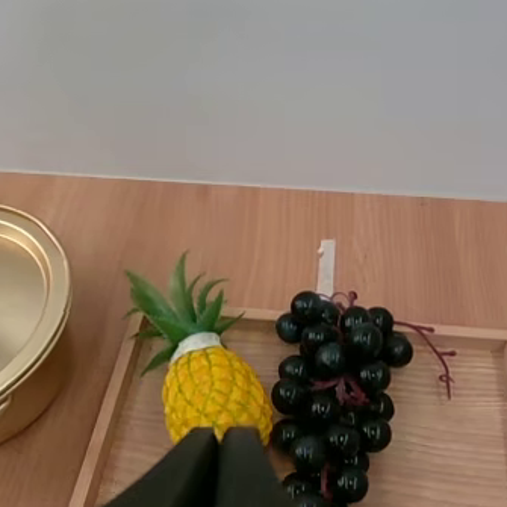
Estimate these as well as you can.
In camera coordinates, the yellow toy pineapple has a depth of 318 millimetres.
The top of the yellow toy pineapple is 65 millimetres above the tabletop.
